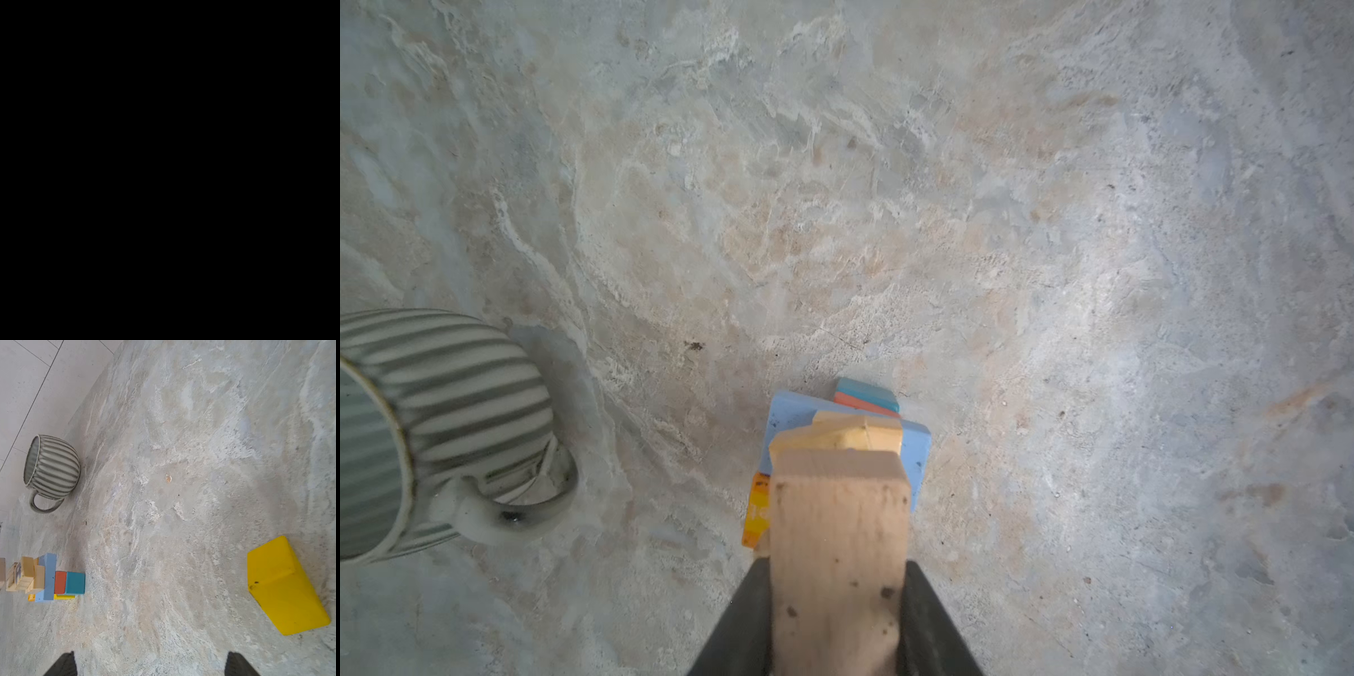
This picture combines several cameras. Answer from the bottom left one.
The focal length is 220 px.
Operator: Which direction, up or down in its own view, must the hand go to point right at the grey ribbed ceramic mug near column 51, row 471?
Robot: Up.
Operator: How far ahead of the fingertips, in the direction they point, is the grey ribbed ceramic mug near column 51, row 471? I need it in cm.
Robot: 31.8 centimetres.
Operator: For the fingers to point straight at the bright yellow wooden brick near column 286, row 586, how much horizontal and vertical travel is needed? I need it in cm.
Robot: Right by 8.2 centimetres; up by 0.5 centimetres.
Operator: How far away from the viewer does the bright yellow wooden brick near column 286, row 586 sit? I need it in cm.
Robot: 13.1 centimetres.
Operator: hmm, the grey ribbed ceramic mug near column 51, row 471... left of my hand or right?
Robot: Left.
